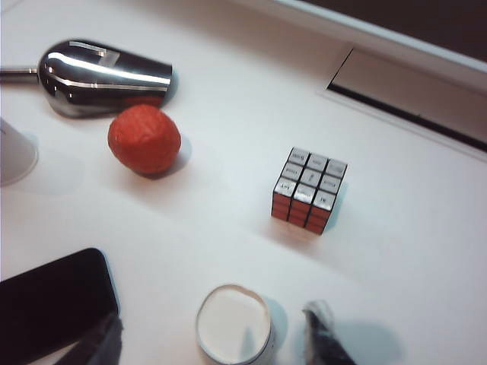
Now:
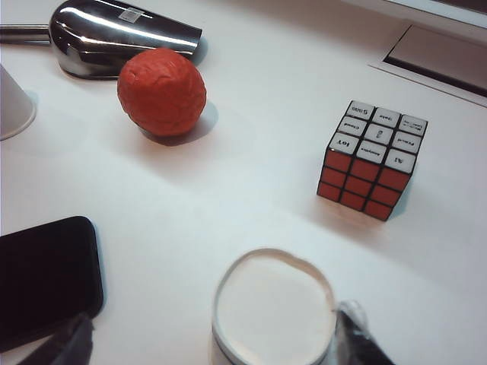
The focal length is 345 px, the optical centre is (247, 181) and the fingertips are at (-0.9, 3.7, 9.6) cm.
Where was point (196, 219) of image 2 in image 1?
[180, 243]
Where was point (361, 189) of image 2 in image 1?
[301, 216]
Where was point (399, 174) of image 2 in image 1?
[323, 210]
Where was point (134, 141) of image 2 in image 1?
[124, 178]
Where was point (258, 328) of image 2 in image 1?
[223, 337]
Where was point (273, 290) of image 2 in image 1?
[232, 311]
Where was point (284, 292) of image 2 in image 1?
[239, 312]
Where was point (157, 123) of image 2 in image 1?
[143, 167]
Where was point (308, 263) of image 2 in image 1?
[254, 292]
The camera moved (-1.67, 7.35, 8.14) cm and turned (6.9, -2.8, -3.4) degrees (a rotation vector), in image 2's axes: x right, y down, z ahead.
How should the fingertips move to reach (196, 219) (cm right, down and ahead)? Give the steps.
Match in image 1: (180, 243)
Lens distortion: small
Corrected for the turn = (180, 243) rotated by (-6.9, 2.8, 3.4) degrees = (191, 283)
Shift in y = 283 - 219 = 64 px
Pixels from centre = 283 - 181 = 102 px
Depth = (focal length · move down - pixels from centre · move ahead) / shift = (345 · 7.35 - 102 · 8.14) / 64 = (2535.75 - 830.28) / 64 = 1705.47 / 64 = 26.6 cm
Right of the camera = (x - centre x) · depth / focal length = (196 - 247) · 26.6 / 345 = -3.9 cm
Down from the camera = (y - centre y) · depth / focal length = (219 - 181) · 26.6 / 345 = 2.9 cm
Offset = (right, down, depth) - fingertips = (-3.9, 2.9, 26.6) - (-0.9, 3.7, 9.6) = (-3.0, -0.8, 17.0) cm
Would the fingertips close on that exact spot? no
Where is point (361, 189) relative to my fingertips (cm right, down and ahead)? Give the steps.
Match in image 1: (301, 216)
Lens distortion: small
Corrected for the turn = (301, 216) rotated by (-6.9, 2.8, 3.4) degrees = (316, 263)
Shift in y = 263 - 189 = 74 px
Pixels from centre = 263 - 181 = 82 px
Depth = (focal length · move down - pixels from centre · move ahead) / shift = (345 · 7.35 - 82 · 8.14) / 74 = (2535.75 - 667.48) / 74 = 1868.27 / 74 = 25.2 cm
Right of the camera = (x - centre x) · depth / focal length = (361 - 247) · 25.2 / 345 = 8.3 cm
Down from the camera = (y - centre y) · depth / focal length = (189 - 181) · 25.2 / 345 = 0.6 cm
Offset = (right, down, depth) - fingertips = (8.3, 0.6, 25.2) - (-0.9, 3.7, 9.6) = (9.2, -3.1, 15.6) cm
Would the fingertips close on that exact spot? no
